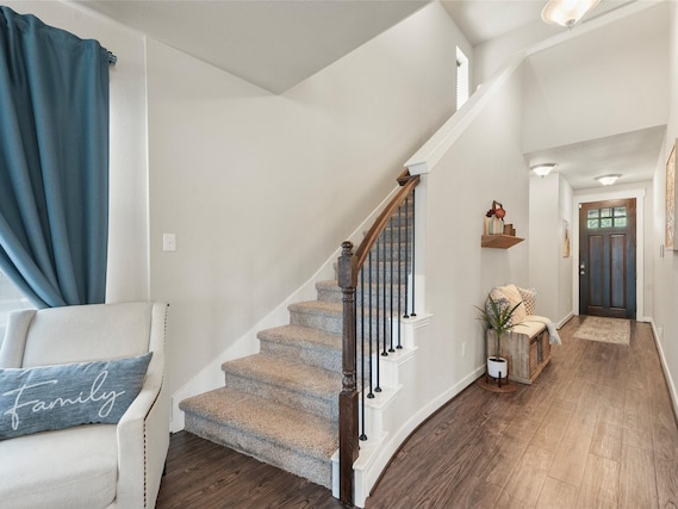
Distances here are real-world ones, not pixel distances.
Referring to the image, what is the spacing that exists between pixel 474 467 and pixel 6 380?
2350mm

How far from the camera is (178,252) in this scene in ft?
7.85

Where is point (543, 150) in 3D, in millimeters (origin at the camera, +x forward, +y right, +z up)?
(4308, 2611, 1319)

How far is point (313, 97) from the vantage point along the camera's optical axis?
324 centimetres

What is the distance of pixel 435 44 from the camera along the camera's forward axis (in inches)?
194

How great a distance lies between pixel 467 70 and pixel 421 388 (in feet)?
18.0

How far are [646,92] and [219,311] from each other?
4715 mm

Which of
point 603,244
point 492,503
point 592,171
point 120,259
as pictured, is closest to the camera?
point 492,503

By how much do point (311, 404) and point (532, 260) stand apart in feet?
17.1

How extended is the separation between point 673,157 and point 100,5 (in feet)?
13.2

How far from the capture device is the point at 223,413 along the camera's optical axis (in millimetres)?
2236

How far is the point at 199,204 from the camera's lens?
249 centimetres

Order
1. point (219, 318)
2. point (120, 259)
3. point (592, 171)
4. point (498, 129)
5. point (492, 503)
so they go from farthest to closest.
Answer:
1. point (592, 171)
2. point (498, 129)
3. point (219, 318)
4. point (120, 259)
5. point (492, 503)

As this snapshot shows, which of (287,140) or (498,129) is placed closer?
(287,140)

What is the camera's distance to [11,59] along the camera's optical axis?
1.79 metres

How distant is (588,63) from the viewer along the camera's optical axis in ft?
12.8

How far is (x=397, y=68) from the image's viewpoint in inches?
168

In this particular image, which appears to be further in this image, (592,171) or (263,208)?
(592,171)

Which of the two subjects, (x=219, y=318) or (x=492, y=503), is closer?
(x=492, y=503)

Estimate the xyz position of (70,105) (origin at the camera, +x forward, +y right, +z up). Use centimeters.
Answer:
(198, -149, 83)

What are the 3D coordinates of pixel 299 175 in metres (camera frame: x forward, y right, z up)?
(3.15, -0.35, 0.71)

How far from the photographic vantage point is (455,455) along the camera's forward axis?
82.2 inches

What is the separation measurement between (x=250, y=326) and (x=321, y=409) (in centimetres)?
99
